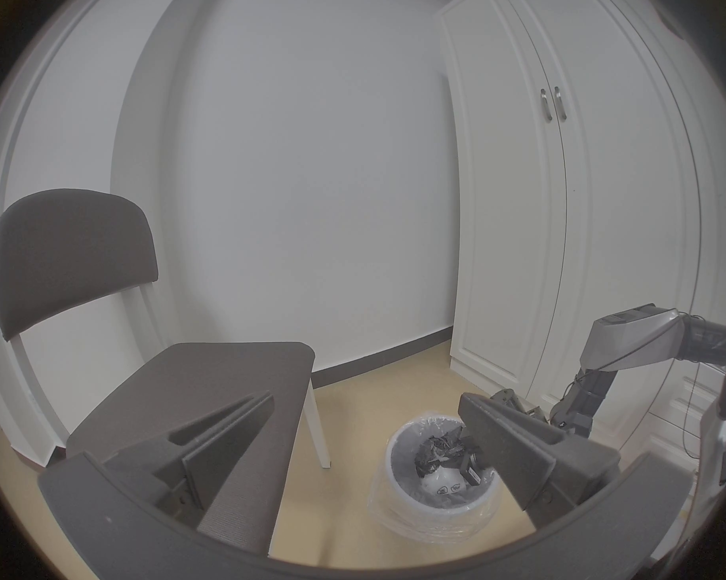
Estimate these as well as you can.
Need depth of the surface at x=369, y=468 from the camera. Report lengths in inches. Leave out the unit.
19.1
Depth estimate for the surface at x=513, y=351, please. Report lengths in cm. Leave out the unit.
59.9
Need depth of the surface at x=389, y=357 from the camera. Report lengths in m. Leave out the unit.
1.002
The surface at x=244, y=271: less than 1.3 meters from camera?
yes
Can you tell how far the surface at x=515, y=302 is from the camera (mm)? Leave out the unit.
584
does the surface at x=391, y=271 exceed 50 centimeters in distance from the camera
yes
